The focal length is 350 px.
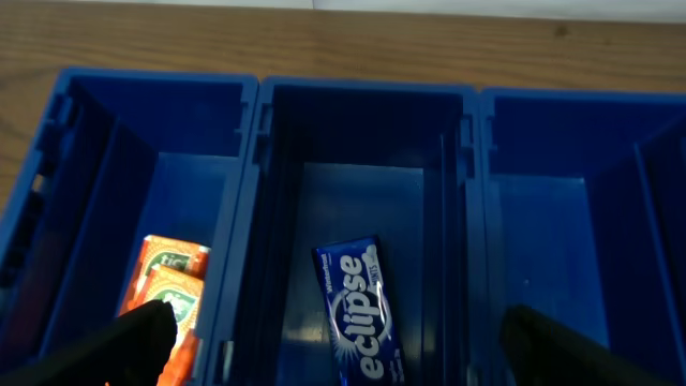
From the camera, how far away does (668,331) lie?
156 mm

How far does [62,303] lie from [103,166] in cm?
6.8

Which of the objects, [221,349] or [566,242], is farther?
[566,242]

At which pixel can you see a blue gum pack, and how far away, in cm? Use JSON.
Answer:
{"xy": [360, 306], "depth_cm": 17.8}

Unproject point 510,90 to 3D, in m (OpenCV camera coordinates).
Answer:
(0.077, -0.048, 0.160)

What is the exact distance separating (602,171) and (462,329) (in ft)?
0.472

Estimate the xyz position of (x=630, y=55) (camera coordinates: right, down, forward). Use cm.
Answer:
(21.3, -10.4, 25.6)

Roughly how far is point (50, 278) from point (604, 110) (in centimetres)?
26.4

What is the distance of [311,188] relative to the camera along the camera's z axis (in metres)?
0.224

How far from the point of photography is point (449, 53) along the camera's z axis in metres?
0.263

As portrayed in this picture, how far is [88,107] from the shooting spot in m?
0.172

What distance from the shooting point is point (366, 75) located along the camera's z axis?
25.9cm

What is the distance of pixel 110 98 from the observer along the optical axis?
0.178 meters

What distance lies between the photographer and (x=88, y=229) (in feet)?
0.567

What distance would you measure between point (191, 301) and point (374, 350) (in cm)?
9.1

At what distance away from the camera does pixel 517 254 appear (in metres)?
0.208

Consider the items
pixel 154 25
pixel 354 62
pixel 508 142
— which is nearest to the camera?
pixel 508 142

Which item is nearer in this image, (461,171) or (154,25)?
(461,171)
